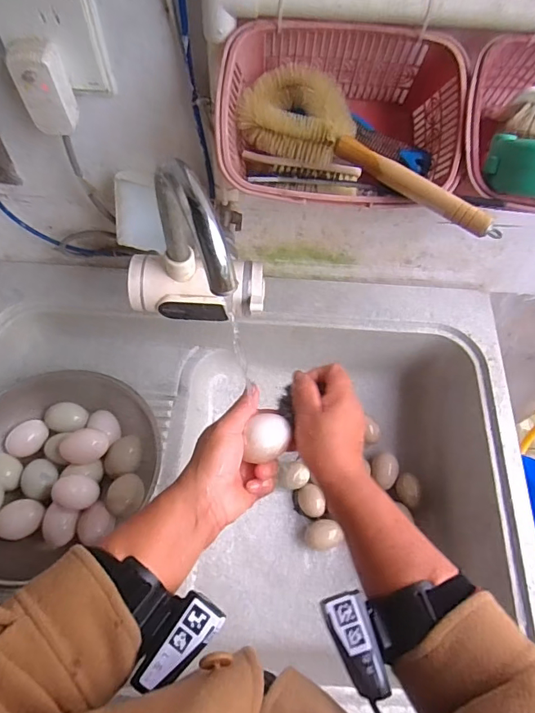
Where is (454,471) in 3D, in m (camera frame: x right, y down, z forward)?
(0.295, 0.180, 0.713)

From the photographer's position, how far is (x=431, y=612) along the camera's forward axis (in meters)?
0.319

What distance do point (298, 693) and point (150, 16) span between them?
1.844 ft

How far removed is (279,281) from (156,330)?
0.220 meters

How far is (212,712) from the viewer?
0.235m

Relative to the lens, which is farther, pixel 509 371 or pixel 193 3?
pixel 509 371

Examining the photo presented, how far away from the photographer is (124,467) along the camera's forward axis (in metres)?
0.618

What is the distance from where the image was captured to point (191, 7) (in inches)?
15.29

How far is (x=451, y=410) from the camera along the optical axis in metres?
0.737

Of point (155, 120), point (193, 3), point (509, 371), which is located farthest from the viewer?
point (509, 371)

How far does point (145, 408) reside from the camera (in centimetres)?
61.9

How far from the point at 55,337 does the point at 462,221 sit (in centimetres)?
61.1

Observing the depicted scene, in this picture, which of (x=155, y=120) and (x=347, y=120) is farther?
(x=155, y=120)

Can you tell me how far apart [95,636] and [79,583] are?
35 millimetres

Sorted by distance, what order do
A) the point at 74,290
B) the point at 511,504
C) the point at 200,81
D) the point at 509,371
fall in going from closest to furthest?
the point at 200,81
the point at 511,504
the point at 74,290
the point at 509,371

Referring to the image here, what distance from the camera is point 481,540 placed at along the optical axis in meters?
0.623

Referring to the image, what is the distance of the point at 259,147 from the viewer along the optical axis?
16.21 inches

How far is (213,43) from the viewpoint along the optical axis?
40.1 cm

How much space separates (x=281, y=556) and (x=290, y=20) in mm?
707

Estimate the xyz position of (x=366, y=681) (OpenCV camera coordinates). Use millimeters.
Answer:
(71, 232, 322)

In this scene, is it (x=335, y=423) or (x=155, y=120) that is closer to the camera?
(x=335, y=423)

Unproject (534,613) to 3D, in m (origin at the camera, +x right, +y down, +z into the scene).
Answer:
(0.319, 0.307, 0.541)

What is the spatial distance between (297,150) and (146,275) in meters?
0.205
